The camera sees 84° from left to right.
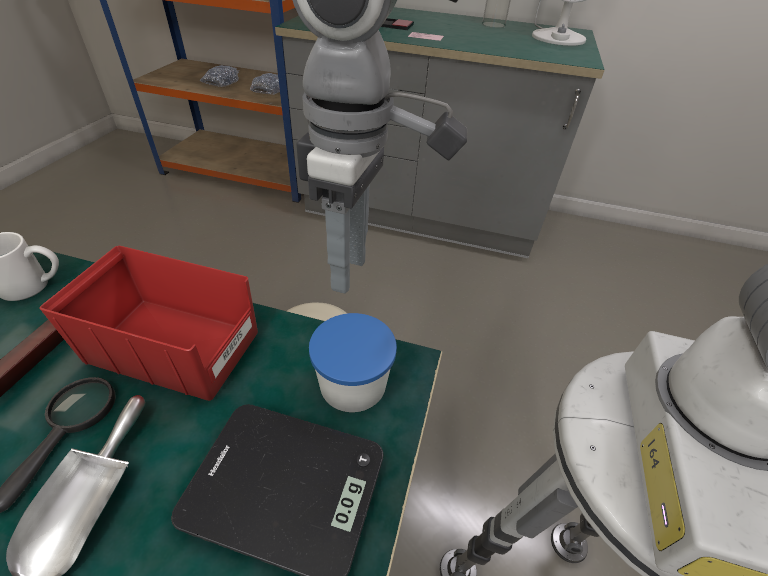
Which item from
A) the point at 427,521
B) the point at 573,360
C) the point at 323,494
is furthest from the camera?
the point at 573,360

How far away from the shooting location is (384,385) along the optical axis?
620 mm

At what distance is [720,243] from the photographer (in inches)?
90.53

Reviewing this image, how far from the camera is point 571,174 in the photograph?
2.307 metres

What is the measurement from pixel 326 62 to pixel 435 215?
70.31 inches

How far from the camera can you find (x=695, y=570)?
405mm

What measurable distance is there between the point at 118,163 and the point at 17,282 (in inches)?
89.18

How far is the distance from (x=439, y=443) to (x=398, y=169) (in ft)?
3.887

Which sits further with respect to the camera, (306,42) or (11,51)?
(11,51)

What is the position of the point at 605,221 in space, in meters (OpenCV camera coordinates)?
(1.251, -0.376, 2.403)

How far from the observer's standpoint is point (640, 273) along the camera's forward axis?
2.080 m

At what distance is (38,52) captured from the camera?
2.377 metres

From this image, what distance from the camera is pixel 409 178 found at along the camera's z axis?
1.947 metres

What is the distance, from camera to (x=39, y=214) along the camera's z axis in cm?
219.3

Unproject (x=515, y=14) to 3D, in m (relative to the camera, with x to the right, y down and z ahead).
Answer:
(0.591, -1.229, 1.912)

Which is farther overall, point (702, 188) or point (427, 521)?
point (702, 188)

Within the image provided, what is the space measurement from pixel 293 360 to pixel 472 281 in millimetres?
1413

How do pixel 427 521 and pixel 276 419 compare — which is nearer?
pixel 276 419

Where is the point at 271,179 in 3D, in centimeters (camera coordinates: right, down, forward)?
(-62.6, -60.4, 236.7)

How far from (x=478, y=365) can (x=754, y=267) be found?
65.30 inches

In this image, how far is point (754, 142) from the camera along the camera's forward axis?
197.5 cm

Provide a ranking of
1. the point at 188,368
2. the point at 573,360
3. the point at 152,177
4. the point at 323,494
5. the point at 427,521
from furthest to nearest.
the point at 152,177 > the point at 573,360 > the point at 427,521 > the point at 188,368 > the point at 323,494

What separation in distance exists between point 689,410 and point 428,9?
82.89 inches
